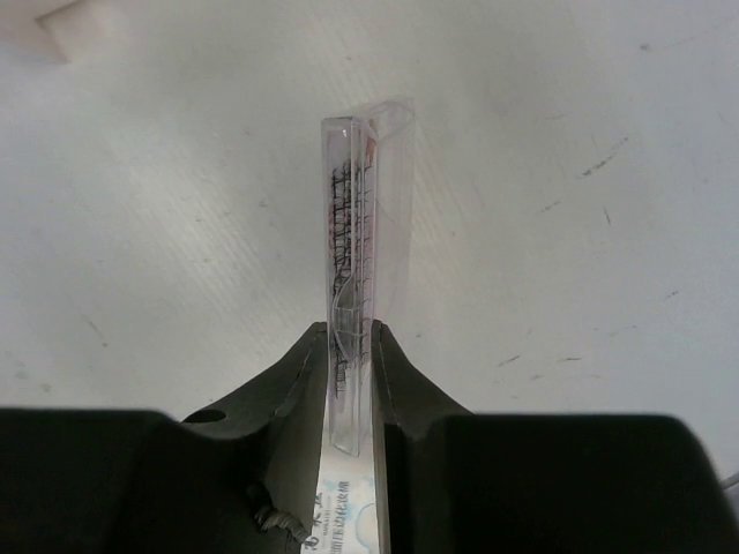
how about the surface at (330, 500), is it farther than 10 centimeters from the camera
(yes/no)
Yes
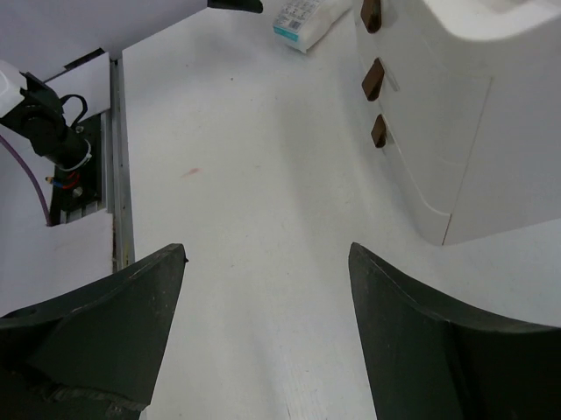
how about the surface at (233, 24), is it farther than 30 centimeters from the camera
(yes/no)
Yes
